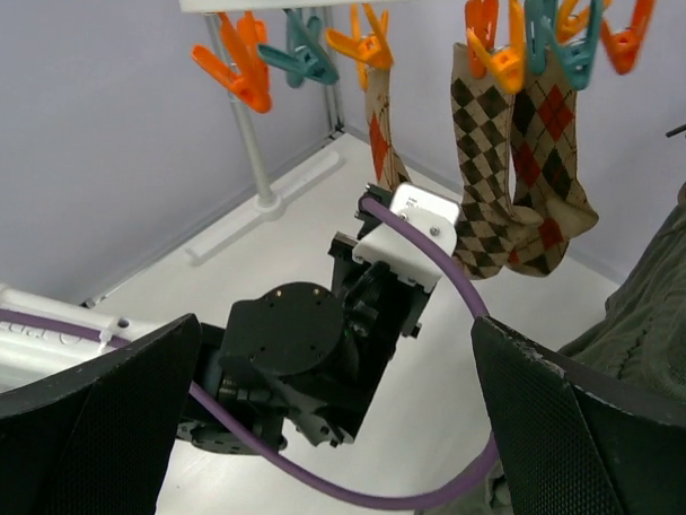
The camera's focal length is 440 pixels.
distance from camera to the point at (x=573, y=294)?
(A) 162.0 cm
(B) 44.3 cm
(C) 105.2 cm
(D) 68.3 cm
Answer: (D)
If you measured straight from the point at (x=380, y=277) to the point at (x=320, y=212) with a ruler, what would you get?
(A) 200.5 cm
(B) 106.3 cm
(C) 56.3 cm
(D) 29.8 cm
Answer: (C)
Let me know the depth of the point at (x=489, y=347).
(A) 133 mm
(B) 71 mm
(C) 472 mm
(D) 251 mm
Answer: (A)
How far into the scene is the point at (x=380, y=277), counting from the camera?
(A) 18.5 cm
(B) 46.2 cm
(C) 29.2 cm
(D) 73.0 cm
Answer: (C)
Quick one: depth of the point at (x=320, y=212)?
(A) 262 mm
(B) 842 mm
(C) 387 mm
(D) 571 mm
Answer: (B)
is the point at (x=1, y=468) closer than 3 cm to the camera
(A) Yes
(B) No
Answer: (B)
